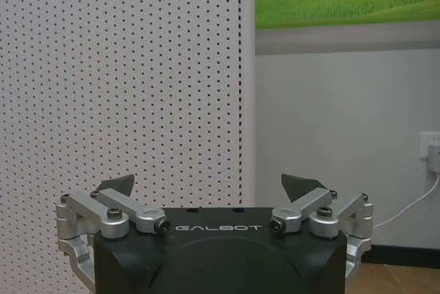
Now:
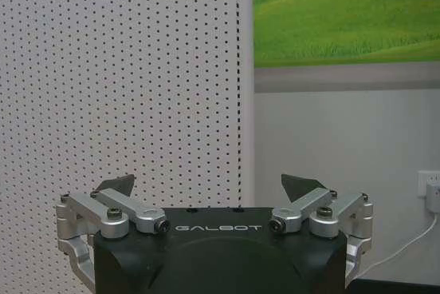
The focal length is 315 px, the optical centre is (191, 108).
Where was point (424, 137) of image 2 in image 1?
[426, 97]
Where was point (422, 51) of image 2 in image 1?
[424, 10]
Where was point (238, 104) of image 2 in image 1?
[240, 26]
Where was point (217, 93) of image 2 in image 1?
[218, 15]
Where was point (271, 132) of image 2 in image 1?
[272, 94]
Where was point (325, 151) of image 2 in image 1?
[326, 113]
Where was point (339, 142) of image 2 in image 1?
[340, 104]
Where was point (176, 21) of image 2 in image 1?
out of view
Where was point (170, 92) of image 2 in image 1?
[172, 15]
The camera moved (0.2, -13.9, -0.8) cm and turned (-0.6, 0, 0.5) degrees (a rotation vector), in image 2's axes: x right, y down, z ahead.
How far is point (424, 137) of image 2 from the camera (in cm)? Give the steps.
Match in image 1: (426, 97)
Lens distortion: small
With the camera's turn undone = (426, 97) rotated by (0.6, 0, -0.5) degrees = (426, 92)
Shift in y = 92 - 137 = -45 px
Pixels from centre = 92 - 108 = -16 px
Depth = (focal length * move down - pixels from centre * move ahead) / shift = (315 * (-13.9) - (-16) * (-0.8)) / (-45) = (-4378.5 - 12.8) / (-45) = -4391.3 / (-45) = 97.6 cm
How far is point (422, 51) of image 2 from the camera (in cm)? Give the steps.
Match in image 1: (424, 10)
Lens distortion: small
With the camera's turn undone = (424, 10) rotated by (0.6, 0, -0.5) degrees = (424, 4)
Shift in y = 4 - 51 = -47 px
Pixels from centre = 4 - 108 = -104 px
Depth = (focal length * move down - pixels from centre * move ahead) / shift = (315 * (-13.9) - (-104) * (-0.8)) / (-47) = (-4378.5 - 83.2) / (-47) = -4461.7 / (-47) = 94.9 cm
